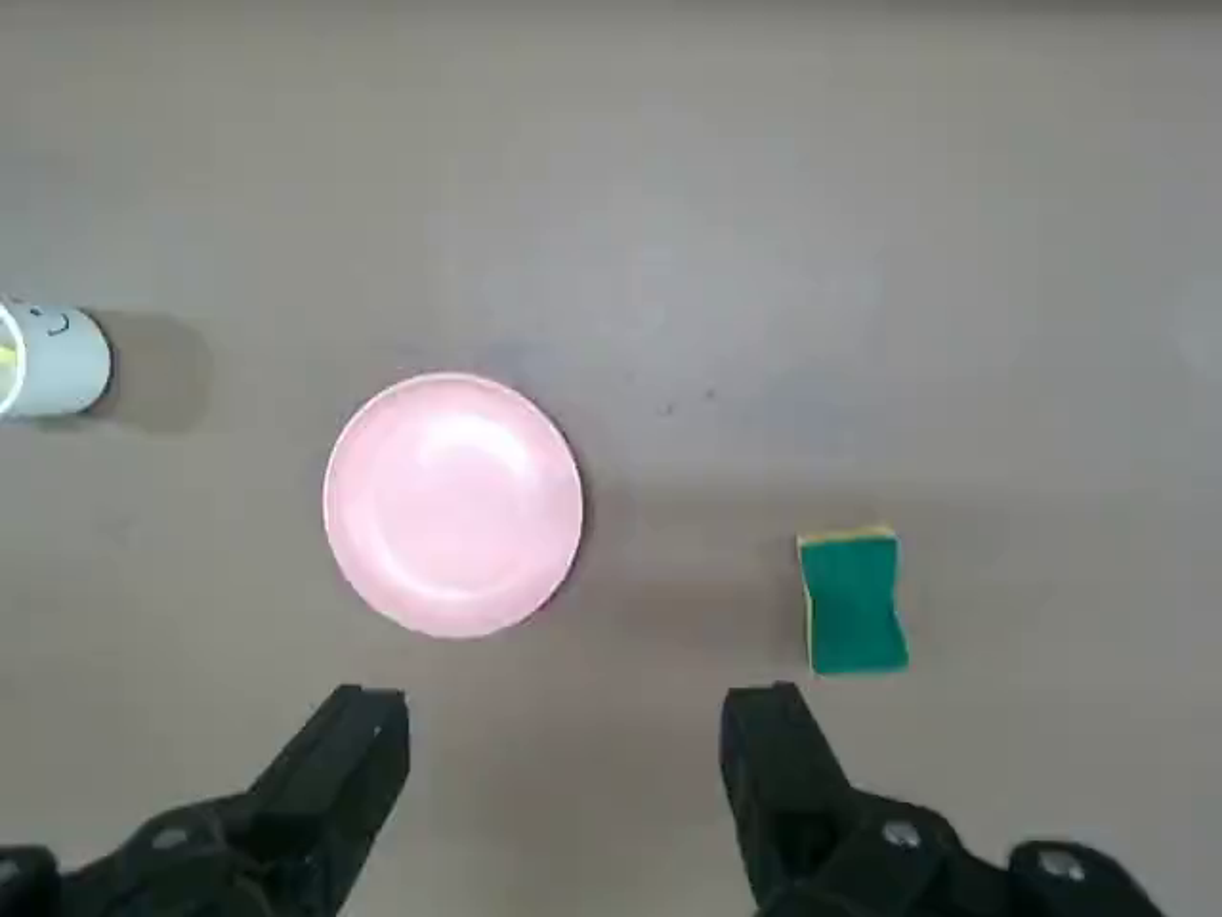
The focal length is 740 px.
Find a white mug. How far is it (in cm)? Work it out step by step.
Position in the image: (48, 356)
Edge pixels: (57, 306), (57, 417)
Size in pixels = 417 − 306 = 111 px
True size ≈ 8.4 cm
Distance = focal length × true size ÷ size in pixels = 740 × 8.4 ÷ 111 = 56.0 cm
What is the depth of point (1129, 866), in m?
0.554
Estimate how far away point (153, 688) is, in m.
0.620
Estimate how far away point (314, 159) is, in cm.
55.6
